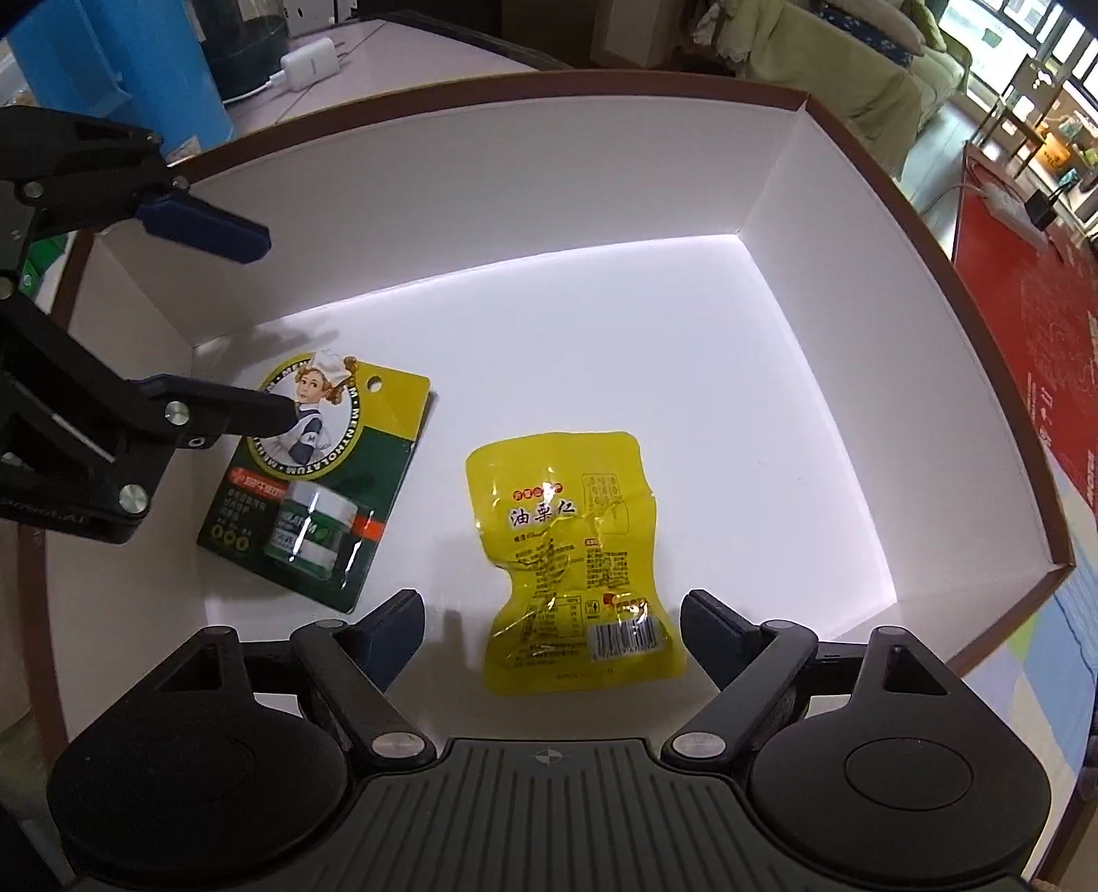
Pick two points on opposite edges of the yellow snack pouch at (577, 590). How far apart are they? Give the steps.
Actual size ≈ 9.9 cm
Opposite edges: (563, 431), (586, 690)
Size in the image = √((586 - 563)² + (690 - 431)²) = 260 px
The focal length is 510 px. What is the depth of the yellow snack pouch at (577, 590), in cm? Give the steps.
Depth = focal length × actual size / size in the image = 510 × 9.9 / 260 = 19.4 cm
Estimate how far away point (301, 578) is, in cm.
18.6
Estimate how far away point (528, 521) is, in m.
0.188
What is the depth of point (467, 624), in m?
0.190
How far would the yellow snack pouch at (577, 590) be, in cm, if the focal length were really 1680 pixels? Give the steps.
Depth = focal length × actual size / size in the image = 1680 × 9.9 / 260 = 64.0 cm
